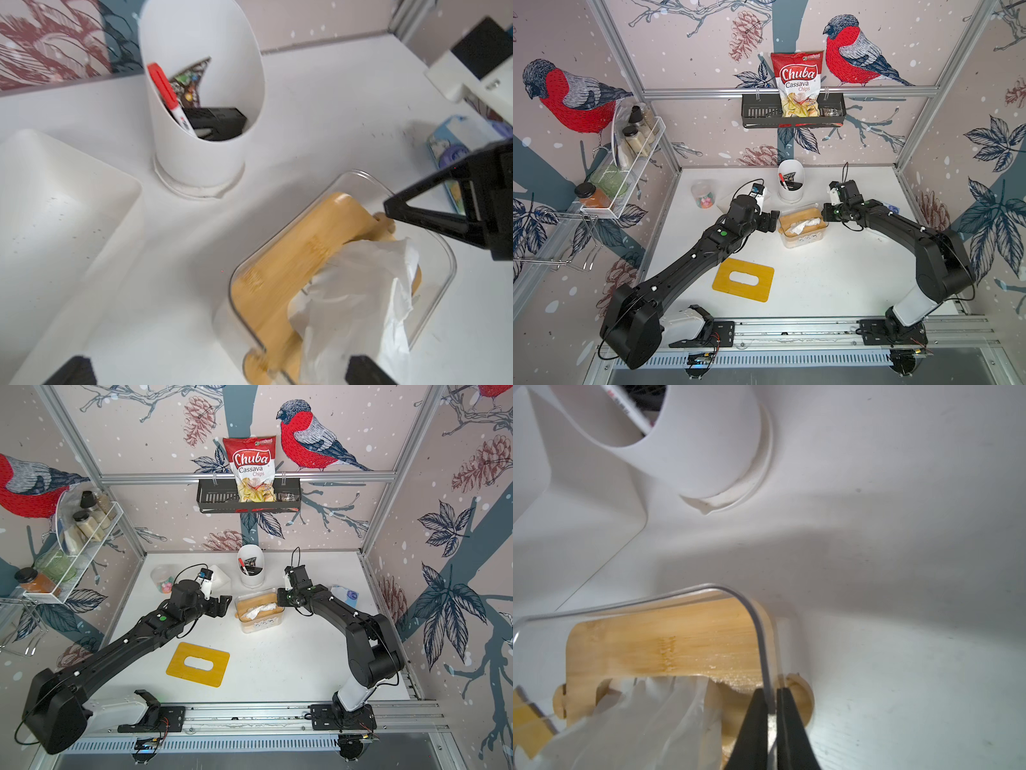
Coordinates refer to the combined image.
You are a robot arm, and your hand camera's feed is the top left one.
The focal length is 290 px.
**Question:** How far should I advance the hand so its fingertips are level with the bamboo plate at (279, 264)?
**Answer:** 13 cm.

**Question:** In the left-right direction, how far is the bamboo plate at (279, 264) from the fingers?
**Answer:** Right: 5 cm.

